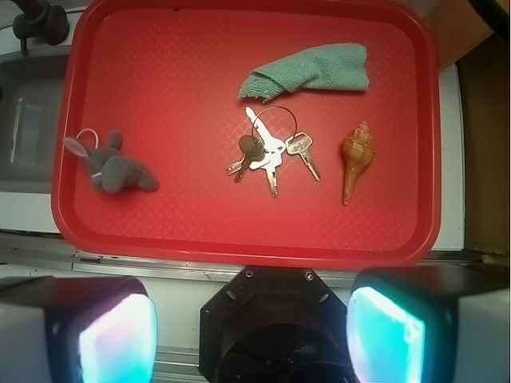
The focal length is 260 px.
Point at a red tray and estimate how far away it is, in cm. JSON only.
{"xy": [158, 68], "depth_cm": 29.0}
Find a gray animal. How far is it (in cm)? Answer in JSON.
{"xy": [114, 171], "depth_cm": 23.9}
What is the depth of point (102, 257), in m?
0.278
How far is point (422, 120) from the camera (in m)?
0.275
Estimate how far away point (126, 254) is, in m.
0.268
